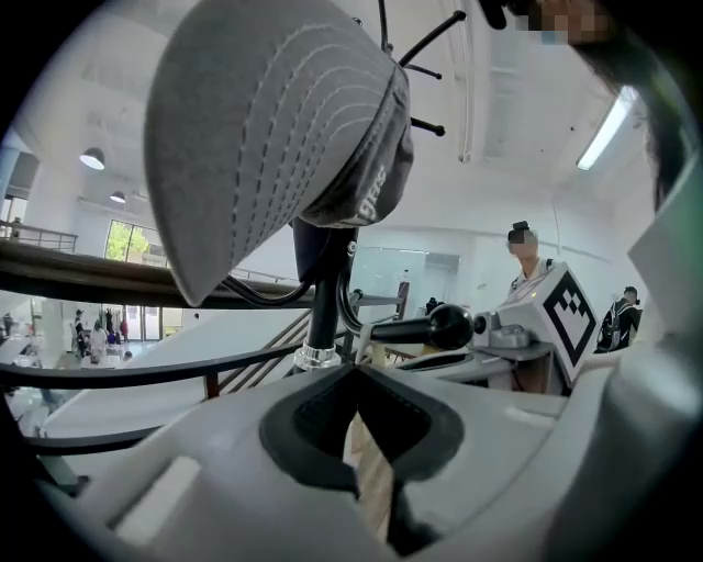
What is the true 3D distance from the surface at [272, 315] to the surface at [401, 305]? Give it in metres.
1.88

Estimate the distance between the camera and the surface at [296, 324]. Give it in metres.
2.62

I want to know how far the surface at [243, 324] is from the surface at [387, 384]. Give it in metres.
2.29

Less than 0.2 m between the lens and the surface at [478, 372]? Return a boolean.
True

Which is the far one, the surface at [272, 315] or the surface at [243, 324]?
surface at [272, 315]

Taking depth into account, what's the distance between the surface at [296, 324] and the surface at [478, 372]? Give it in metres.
2.80

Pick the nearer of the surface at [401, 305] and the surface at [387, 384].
surface at [387, 384]

